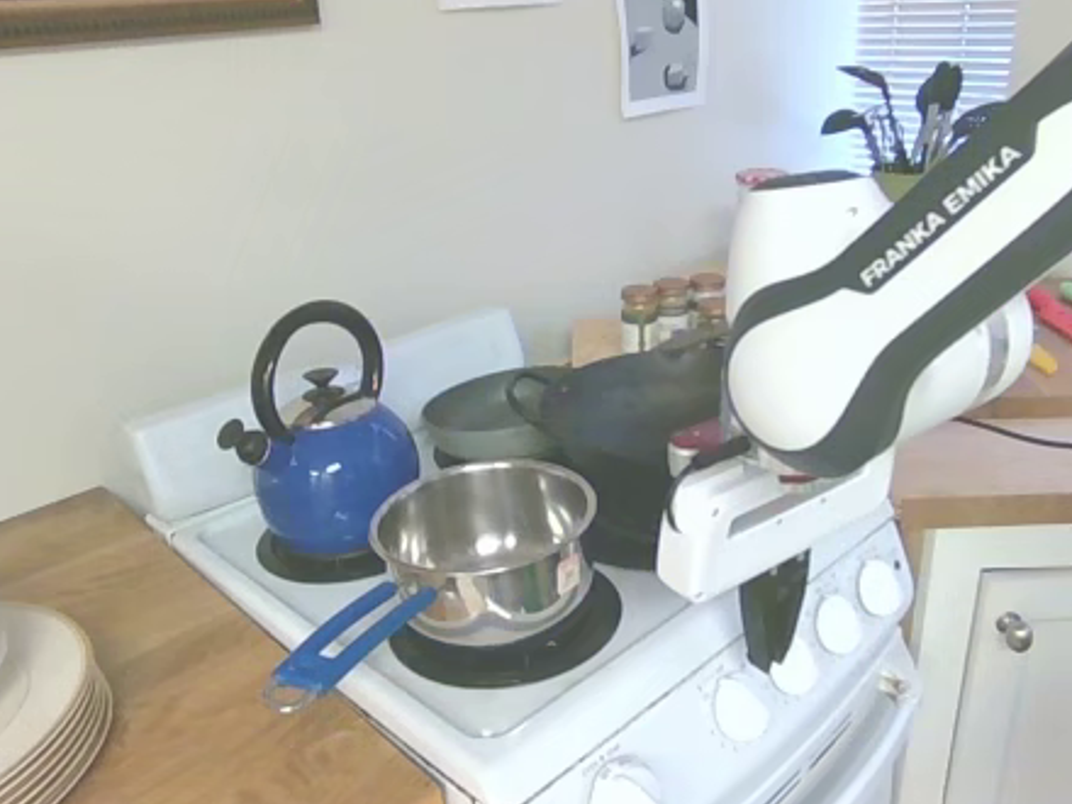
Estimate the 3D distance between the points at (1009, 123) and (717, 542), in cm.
30.3
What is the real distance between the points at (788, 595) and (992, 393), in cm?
22.2
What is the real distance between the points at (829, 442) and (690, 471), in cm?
14.4
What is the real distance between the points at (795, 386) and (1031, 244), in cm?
11.7
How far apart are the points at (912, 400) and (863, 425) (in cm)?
2.8
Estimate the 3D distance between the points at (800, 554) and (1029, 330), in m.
0.227
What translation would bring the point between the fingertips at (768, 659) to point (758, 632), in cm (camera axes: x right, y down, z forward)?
-1.2, -2.4, -1.8
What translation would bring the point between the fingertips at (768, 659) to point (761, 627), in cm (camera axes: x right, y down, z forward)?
-1.1, -2.9, -2.3
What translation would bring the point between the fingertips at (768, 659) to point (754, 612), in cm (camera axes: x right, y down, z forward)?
-1.6, -3.9, -2.3
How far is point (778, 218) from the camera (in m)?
0.543
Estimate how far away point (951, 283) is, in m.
0.394
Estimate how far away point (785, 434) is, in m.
0.461
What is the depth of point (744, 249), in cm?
56.6
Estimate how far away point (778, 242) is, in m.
0.546
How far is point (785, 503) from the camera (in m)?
0.623
